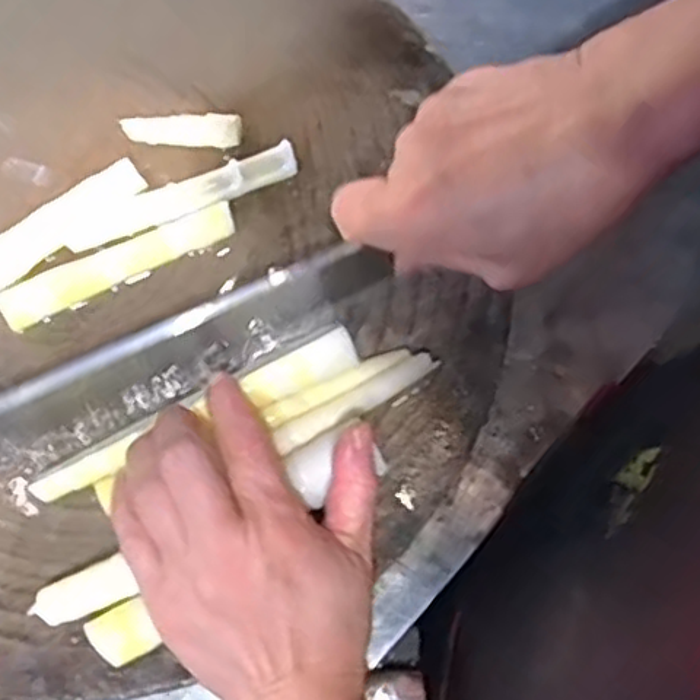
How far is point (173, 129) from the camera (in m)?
0.44
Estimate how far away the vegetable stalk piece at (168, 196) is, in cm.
43.1
